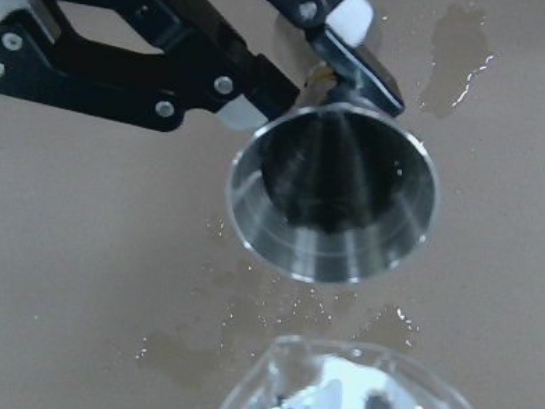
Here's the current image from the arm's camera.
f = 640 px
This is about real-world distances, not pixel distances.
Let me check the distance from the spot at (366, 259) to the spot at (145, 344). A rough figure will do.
29 centimeters
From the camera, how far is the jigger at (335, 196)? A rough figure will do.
17 centimeters
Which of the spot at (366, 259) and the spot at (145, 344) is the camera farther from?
The spot at (145, 344)
